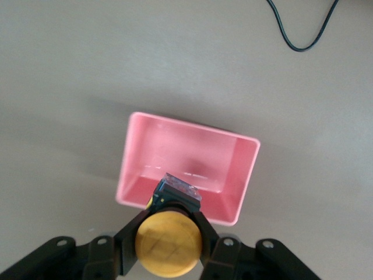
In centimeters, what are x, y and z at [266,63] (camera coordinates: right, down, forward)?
(10.5, -10.3, 29.9)

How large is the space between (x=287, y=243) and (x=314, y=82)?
250 millimetres

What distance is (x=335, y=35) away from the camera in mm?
293

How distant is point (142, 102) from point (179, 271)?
0.23 meters

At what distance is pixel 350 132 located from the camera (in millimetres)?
320

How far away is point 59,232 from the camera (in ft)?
1.14

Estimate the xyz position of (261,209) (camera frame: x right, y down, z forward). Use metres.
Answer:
(0.112, 0.105, 0.344)

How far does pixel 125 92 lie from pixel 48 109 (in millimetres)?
110

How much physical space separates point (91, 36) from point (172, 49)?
10.7 cm

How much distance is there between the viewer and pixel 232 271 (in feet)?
0.30

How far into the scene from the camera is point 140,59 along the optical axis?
0.970 feet

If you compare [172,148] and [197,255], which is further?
[172,148]

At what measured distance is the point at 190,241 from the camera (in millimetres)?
126

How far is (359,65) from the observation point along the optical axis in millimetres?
301

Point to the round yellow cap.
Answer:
(169,243)

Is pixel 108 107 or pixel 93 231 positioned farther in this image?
pixel 93 231

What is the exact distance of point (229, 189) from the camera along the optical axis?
31.7cm
